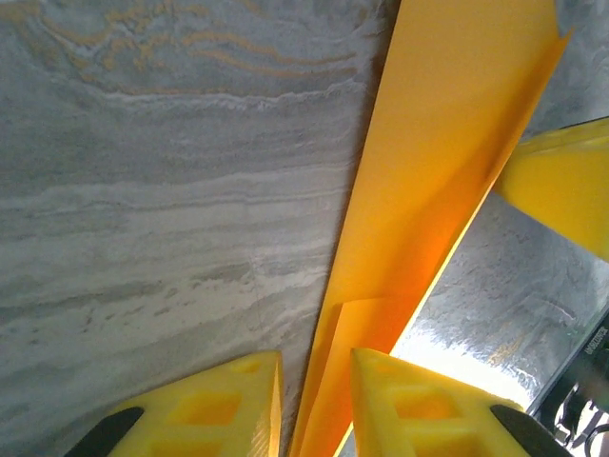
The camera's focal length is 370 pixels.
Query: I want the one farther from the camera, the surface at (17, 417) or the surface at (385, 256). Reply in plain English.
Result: I think the surface at (385, 256).
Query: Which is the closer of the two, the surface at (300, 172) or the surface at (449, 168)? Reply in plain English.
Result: It's the surface at (300, 172).
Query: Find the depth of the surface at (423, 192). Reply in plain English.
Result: It's about 4.6 inches away.
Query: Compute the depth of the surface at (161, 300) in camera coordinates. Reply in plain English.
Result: Its depth is about 3.0 inches.
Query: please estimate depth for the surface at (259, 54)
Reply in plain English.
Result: It's about 3.0 inches away.
